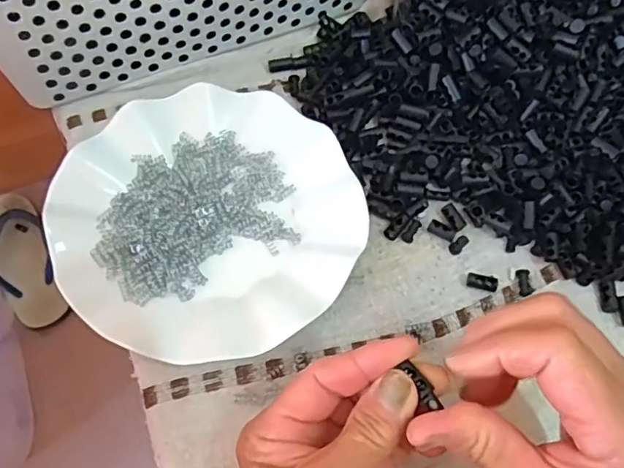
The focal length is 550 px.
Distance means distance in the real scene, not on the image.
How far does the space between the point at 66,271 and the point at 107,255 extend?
0.02 metres

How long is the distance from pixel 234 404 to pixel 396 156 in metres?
0.19

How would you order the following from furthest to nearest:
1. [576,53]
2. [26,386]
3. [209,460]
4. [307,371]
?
[26,386] > [576,53] > [209,460] > [307,371]

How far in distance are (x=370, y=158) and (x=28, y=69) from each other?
0.23 metres

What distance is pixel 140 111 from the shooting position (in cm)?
37.0

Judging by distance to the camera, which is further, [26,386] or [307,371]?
[26,386]

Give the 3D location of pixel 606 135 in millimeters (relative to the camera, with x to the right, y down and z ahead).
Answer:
(186, -62, 351)

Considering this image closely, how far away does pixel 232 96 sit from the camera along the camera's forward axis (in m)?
0.38

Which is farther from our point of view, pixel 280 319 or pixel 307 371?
pixel 280 319

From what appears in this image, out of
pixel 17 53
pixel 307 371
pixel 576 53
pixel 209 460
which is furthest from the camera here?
pixel 576 53

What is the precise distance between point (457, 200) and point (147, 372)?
222 millimetres

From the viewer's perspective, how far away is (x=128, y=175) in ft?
1.18

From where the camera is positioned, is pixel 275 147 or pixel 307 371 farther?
pixel 275 147

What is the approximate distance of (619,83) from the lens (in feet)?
1.22

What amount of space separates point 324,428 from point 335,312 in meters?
0.09

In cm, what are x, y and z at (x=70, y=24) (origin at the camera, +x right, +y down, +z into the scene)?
(-14.6, -12.7, 33.5)

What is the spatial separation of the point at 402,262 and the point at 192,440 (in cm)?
16.2

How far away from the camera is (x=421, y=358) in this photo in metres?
0.25

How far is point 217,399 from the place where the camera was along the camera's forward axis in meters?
0.31

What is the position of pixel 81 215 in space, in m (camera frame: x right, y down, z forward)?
(-0.140, -0.011, 0.337)

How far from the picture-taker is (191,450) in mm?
297

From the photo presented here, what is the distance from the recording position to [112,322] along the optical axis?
30.7 cm

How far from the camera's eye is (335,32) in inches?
16.35
